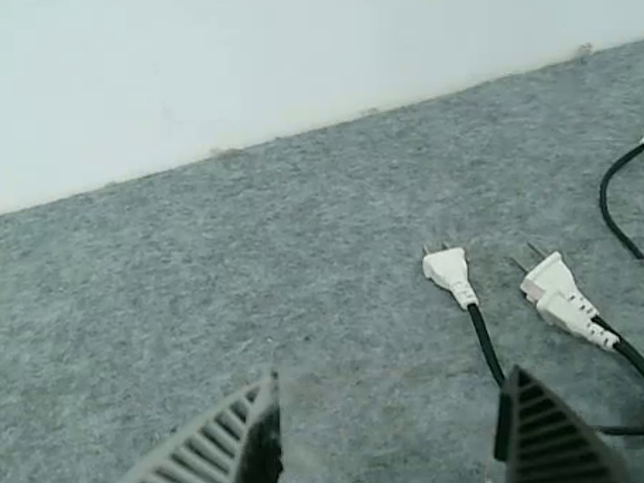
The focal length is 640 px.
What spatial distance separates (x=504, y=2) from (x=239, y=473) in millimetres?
461

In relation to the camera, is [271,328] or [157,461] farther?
[271,328]

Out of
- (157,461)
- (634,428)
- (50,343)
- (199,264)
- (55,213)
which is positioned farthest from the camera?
(55,213)

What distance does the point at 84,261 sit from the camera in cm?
38.6

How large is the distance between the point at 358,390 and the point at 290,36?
25.0cm

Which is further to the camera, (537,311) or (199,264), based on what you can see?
(199,264)

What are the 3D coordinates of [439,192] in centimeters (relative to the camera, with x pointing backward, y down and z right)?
(-40.4, -3.1, 7.5)

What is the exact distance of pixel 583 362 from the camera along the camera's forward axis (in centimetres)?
29.3

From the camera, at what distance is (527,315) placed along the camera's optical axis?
0.319 metres

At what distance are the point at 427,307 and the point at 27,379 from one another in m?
0.205

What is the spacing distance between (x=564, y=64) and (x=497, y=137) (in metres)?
0.125

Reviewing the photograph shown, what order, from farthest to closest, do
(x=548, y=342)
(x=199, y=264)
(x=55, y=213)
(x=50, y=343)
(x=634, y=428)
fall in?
(x=55, y=213)
(x=199, y=264)
(x=50, y=343)
(x=548, y=342)
(x=634, y=428)

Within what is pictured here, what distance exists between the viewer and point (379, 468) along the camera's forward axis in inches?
10.36

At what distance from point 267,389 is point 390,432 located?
176mm

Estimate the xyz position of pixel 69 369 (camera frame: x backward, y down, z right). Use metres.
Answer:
(-0.324, 0.064, -0.126)

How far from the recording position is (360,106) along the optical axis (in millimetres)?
486

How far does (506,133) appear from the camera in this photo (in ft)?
1.475

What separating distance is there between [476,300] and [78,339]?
0.208 meters

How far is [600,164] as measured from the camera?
1.346 ft

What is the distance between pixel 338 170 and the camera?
0.434m

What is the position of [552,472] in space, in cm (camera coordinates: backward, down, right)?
(-9.0, 3.4, 3.4)

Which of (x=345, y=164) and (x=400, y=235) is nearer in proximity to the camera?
(x=400, y=235)

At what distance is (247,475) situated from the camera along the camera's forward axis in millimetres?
98
